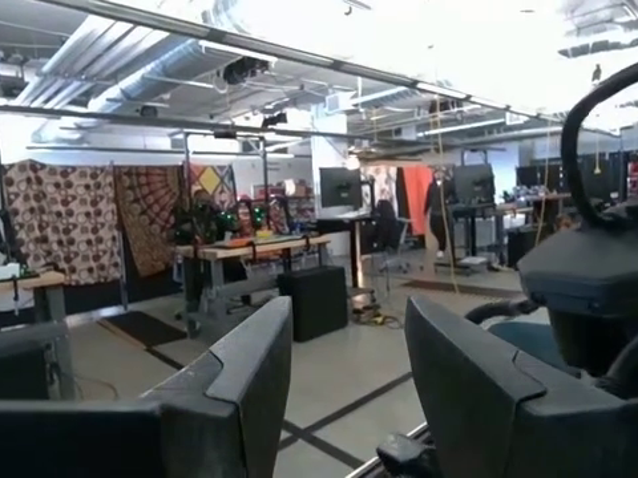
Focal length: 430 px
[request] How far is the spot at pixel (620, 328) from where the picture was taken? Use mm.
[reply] 199 mm
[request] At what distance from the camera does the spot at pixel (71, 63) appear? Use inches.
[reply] 155.6 in
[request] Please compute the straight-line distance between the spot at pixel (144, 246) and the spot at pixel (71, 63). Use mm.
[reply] 1826 mm
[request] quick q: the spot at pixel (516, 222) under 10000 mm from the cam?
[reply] yep
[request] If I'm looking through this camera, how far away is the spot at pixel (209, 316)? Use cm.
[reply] 394.0 cm
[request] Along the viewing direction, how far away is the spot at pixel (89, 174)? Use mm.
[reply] 3773 mm
